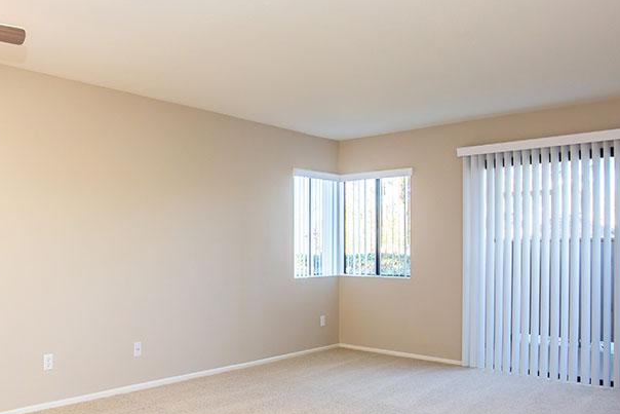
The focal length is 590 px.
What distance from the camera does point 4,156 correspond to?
155 inches

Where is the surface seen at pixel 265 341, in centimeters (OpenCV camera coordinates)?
(-49, 144, 624)

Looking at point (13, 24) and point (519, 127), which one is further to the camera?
point (519, 127)

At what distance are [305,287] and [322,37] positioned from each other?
3.58 m

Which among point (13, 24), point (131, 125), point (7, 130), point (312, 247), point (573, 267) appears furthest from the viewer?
point (312, 247)

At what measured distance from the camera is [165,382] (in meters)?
5.05

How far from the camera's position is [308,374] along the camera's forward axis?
18.8 feet

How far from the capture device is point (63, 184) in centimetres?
434

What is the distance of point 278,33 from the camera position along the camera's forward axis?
12.2 feet

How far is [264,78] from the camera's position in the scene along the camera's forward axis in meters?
4.69

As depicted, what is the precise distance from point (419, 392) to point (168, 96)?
11.0 feet

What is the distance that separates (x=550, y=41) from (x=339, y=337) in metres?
4.27

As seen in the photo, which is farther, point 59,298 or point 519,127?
point 519,127

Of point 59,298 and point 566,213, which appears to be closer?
point 59,298

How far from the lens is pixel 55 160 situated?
4.30 m

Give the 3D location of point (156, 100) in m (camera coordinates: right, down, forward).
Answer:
(-1.39, -0.96, 5.19)

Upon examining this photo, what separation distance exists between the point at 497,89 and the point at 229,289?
2941 mm

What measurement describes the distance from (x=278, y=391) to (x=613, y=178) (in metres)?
3.48

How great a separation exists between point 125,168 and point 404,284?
3516 mm

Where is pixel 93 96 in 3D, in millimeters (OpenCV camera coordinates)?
(-1766, -912, 4626)

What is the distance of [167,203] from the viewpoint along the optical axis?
523 cm

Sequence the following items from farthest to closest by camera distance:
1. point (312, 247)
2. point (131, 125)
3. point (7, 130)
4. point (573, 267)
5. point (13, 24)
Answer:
point (312, 247) → point (573, 267) → point (131, 125) → point (7, 130) → point (13, 24)

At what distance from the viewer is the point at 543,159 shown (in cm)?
618
